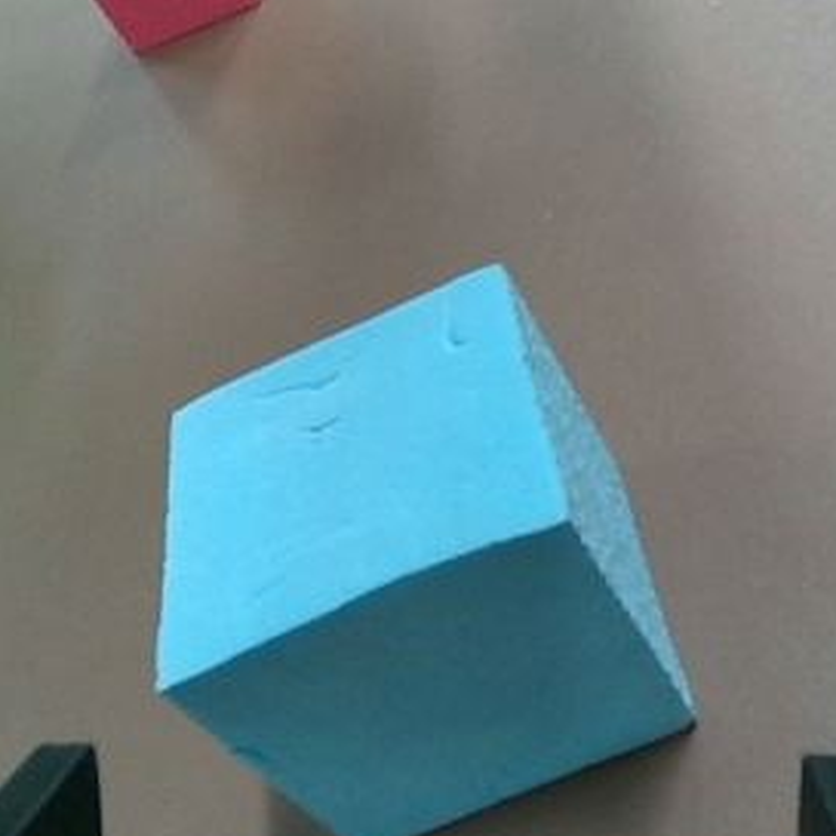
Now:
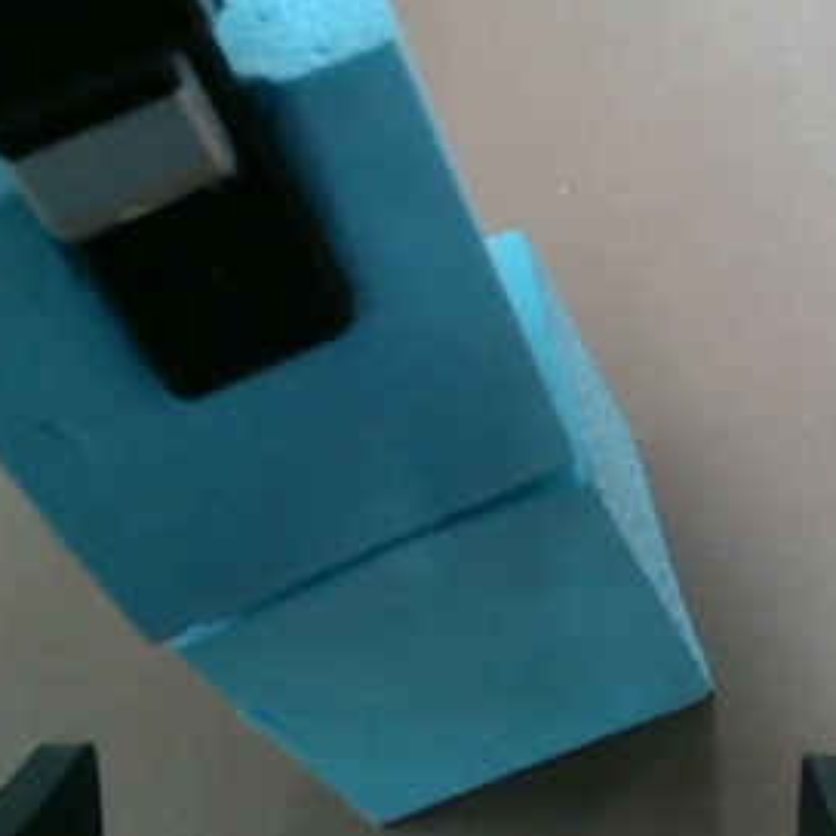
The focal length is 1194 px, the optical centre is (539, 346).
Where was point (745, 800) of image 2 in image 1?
[728, 828]
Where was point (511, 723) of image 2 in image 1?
[497, 754]
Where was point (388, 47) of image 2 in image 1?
moved
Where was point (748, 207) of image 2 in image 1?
[730, 231]
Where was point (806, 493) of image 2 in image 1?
[788, 519]
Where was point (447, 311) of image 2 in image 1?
moved
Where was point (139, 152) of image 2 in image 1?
moved
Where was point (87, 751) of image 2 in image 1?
on the gripper
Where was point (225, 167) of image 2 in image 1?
moved
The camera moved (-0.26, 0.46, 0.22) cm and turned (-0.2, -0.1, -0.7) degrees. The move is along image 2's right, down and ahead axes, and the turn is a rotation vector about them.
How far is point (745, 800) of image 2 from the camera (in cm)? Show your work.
Same point in image 1: (728, 828)
Lens distortion: small
With the camera's turn undone = (728, 828) rotated by (0.2, 0.1, 0.7) degrees = (724, 826)
Parallax in y = 826 - 800 = 26 px
Pixels from centre = 826 - 346 = 480 px
Depth = (focal length × move down - pixels from centre × move ahead) / parallax = (1194 × 0.46 - 480 × 0.22) / 26 = (549.24 - 105.6) / 26 = 443.64 / 26 = 17.1 cm
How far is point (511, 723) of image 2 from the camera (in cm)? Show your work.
Same point in image 1: (497, 754)
Lens distortion: small
With the camera's turn undone = (497, 754) rotated by (0.2, 0.1, 0.7) degrees = (494, 749)
Parallax in y = 749 - 723 = 26 px
Pixels from centre = 749 - 346 = 403 px
Depth = (focal length × move down - pixels from centre × move ahead) / parallax = (1194 × 0.46 - 403 × 0.22) / 26 = (549.24 - 88.66) / 26 = 460.58 / 26 = 17.7 cm
